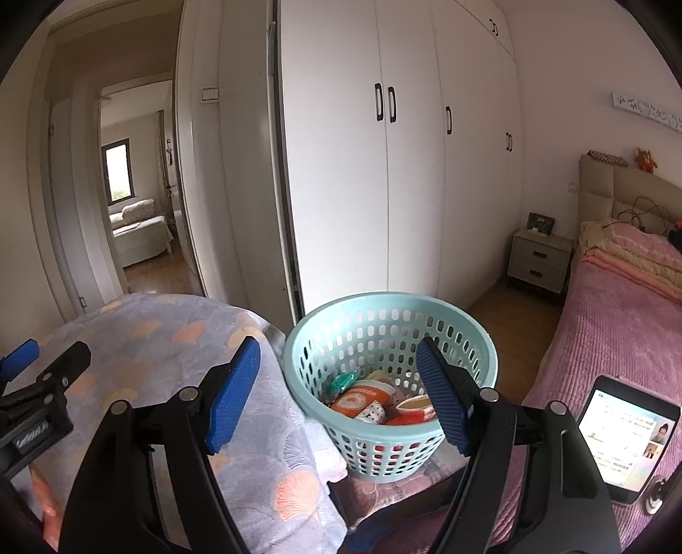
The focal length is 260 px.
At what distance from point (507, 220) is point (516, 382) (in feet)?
3.839

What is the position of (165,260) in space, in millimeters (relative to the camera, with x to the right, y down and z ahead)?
(-2364, -216, 2971)

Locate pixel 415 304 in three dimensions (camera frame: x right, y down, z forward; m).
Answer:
(0.121, 0.046, 0.412)

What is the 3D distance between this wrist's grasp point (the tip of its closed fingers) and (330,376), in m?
0.321

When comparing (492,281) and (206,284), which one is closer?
(206,284)

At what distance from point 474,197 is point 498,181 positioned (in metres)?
0.384

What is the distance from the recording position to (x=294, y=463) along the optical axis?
17.5 centimetres

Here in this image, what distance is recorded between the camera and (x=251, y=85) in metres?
0.558

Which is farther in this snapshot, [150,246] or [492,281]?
[150,246]

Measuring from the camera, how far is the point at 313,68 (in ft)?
1.618

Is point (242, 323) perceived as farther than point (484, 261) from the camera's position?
No

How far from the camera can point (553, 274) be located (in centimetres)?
140.7

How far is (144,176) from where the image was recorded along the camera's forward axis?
11.866 ft

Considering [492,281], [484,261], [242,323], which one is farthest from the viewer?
[492,281]

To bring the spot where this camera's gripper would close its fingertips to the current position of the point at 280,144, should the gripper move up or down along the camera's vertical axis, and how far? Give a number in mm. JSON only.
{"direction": "up", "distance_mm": 341}

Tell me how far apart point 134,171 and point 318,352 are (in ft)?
17.388

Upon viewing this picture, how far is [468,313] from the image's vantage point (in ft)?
4.900

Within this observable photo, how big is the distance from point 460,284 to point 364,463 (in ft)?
4.138

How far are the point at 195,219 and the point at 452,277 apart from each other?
123.5 centimetres

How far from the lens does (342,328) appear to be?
0.418m

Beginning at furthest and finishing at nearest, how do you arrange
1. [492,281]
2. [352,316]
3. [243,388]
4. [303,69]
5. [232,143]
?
[492,281], [232,143], [303,69], [352,316], [243,388]

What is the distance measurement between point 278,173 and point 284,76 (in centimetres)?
24.3

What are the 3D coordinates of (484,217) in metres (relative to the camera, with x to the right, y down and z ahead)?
(0.832, -0.338, 1.328)

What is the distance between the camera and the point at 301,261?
65.6 centimetres

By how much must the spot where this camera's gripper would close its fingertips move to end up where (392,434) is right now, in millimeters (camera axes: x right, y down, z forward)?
(44, 99, 65)

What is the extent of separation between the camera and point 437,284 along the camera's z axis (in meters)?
1.183

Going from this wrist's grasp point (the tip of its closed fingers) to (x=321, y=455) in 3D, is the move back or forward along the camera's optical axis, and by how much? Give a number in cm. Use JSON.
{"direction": "forward", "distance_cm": 12.0}
